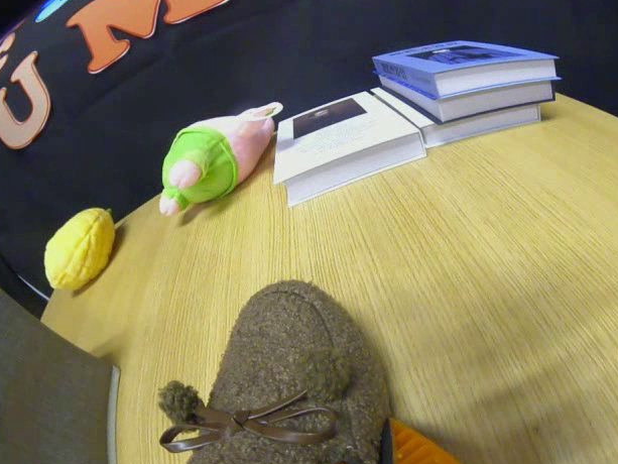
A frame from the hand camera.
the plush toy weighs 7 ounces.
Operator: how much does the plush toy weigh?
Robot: 7 ounces
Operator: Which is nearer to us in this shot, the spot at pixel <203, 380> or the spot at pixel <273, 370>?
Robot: the spot at pixel <273, 370>
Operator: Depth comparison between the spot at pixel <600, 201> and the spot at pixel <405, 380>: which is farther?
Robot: the spot at pixel <600, 201>
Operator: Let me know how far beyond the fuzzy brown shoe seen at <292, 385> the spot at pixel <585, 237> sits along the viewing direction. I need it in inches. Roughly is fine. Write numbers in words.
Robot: two inches
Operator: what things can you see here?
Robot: books, a plush toy, a yellow lemon-like object, a fuzzy brown slipper, a grey object, letters on the backdrop
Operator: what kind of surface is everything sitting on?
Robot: it's all on a light wooden table with a dark backdrop behind it.
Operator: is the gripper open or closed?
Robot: can't tell from this view
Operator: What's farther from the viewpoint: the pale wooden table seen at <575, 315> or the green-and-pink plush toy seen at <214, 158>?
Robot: the green-and-pink plush toy
